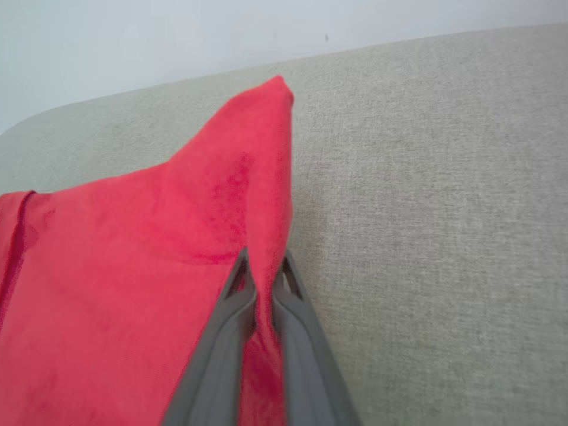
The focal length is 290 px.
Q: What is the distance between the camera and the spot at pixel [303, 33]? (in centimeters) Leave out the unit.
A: 50.8
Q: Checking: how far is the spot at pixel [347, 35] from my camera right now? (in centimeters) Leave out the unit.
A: 50.1
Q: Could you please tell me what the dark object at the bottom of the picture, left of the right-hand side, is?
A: The gripper's fingers
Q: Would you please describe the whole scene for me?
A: A bright red piece of fabric is being held up by dark gripper fingers at the bottom of the view. Behind it is a plain grey, fabric-like surface, with a pale, plain area along the top.
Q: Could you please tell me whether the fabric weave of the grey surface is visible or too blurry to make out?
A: The weave is visible.
